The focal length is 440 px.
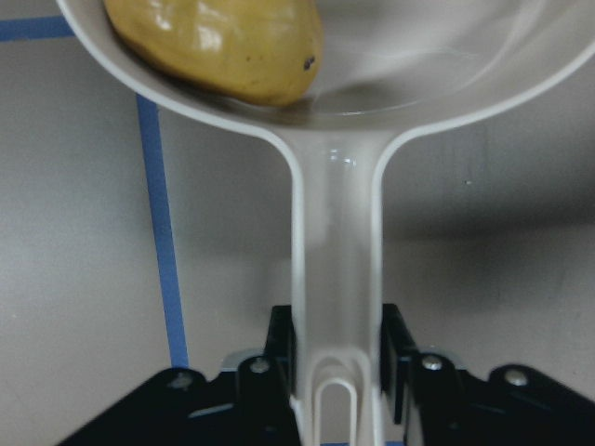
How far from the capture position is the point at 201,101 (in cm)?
17.4

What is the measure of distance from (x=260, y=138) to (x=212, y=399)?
141 mm

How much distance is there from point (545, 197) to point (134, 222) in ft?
0.695

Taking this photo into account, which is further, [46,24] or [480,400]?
[46,24]

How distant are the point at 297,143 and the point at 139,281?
12.9 cm

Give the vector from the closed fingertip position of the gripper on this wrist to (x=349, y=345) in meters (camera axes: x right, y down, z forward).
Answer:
(0.005, 0.007, 0.001)

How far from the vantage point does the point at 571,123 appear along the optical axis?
21.3cm

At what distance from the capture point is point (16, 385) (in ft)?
0.812

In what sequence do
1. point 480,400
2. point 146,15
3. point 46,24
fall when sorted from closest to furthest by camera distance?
point 480,400 → point 146,15 → point 46,24

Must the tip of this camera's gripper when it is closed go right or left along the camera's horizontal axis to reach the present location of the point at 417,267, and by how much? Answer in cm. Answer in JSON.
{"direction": "right", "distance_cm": 4.8}

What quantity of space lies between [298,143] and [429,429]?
0.353 ft

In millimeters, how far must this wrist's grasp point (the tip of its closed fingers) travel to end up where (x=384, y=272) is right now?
78

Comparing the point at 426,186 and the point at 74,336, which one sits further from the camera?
the point at 74,336

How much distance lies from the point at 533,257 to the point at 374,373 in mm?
126

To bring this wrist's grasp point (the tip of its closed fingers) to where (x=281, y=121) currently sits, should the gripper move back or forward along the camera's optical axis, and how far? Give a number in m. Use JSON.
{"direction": "forward", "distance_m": 0.029}

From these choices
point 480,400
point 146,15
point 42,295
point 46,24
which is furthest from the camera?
point 42,295

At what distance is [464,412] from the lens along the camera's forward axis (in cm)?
8.3

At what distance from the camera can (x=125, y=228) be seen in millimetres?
228

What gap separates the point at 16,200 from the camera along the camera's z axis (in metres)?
0.226

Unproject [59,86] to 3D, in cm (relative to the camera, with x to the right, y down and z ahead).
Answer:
(-12.2, -6.7, 21.4)

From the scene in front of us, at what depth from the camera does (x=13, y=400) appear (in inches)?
9.82

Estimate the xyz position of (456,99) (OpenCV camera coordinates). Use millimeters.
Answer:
(68, -55, 196)

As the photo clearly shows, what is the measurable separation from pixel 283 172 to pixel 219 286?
0.231 ft

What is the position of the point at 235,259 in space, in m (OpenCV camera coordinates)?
(-0.037, 0.020, 0.230)

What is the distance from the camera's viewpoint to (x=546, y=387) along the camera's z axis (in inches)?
3.90

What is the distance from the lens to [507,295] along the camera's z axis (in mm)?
231

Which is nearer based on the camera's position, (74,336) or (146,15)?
(146,15)
